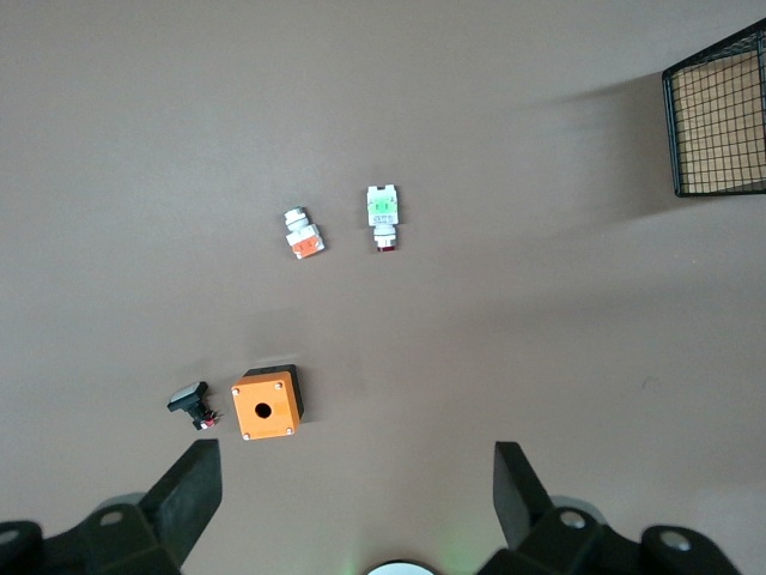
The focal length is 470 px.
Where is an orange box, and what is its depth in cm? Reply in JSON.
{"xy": [267, 394], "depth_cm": 60.5}
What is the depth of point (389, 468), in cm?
68.2
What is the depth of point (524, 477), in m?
0.125
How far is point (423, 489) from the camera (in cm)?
68.6
